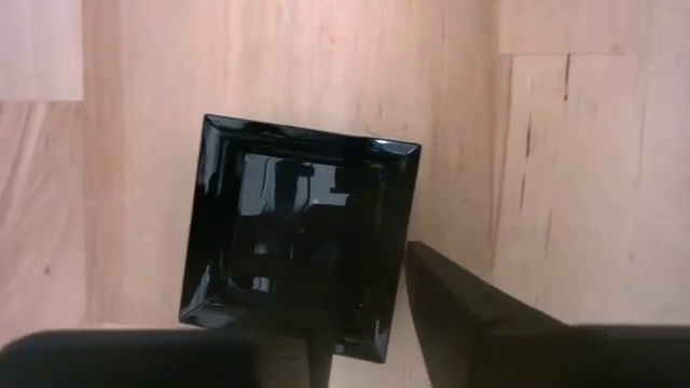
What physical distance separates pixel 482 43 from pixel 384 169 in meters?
0.050

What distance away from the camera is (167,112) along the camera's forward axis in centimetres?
11.9

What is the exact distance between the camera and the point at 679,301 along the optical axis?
0.344ft

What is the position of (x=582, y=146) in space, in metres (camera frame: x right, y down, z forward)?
(0.074, -0.015, 0.106)

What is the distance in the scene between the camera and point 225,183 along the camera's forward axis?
0.105 m

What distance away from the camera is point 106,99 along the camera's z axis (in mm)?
121

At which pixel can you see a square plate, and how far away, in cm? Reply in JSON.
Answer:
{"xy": [297, 233], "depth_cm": 10.5}

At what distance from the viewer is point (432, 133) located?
0.110 metres

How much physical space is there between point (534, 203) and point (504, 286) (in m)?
0.028

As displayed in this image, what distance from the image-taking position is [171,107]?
0.389 feet

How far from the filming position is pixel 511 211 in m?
0.109

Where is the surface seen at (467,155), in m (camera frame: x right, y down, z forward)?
(0.039, -0.013, 0.109)

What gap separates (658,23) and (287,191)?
4.73 inches

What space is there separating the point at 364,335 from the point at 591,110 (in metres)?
0.096

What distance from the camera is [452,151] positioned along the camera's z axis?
0.110m

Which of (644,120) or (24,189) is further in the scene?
(24,189)
